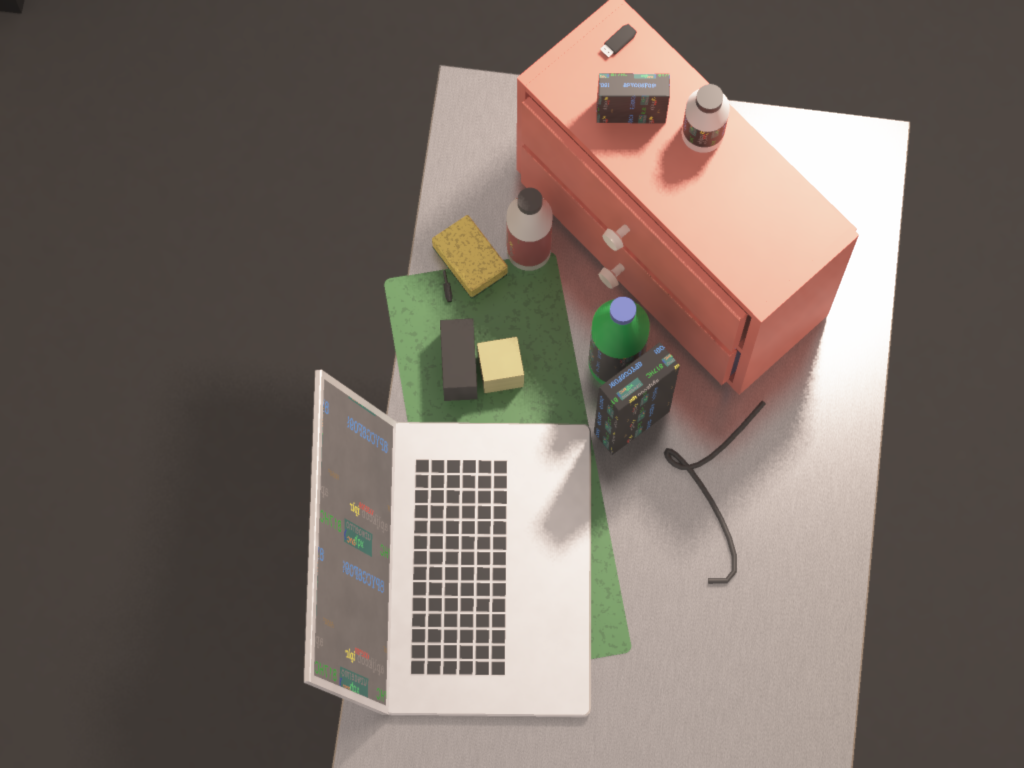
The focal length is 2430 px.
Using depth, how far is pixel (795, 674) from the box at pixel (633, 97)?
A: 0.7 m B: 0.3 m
A: 0.7 m
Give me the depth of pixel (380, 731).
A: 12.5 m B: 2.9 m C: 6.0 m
B: 2.9 m
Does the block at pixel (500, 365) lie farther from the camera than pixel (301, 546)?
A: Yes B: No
B: No
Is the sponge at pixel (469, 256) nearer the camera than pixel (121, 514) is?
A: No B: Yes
B: Yes
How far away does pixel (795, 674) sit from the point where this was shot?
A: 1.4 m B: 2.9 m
B: 2.9 m
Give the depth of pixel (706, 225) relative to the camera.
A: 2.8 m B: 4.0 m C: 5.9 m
A: 2.8 m
